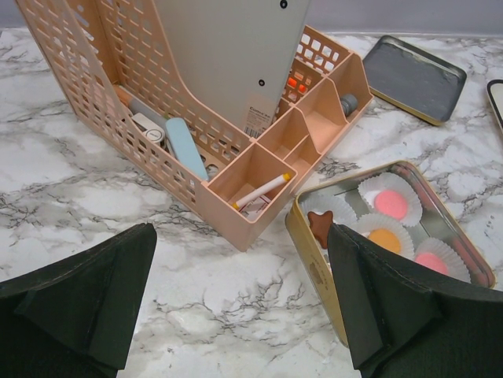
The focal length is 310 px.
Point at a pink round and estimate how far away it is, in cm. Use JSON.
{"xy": [390, 202], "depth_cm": 42.5}
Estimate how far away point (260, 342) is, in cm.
33.1
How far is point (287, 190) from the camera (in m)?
0.35
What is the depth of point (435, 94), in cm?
57.7
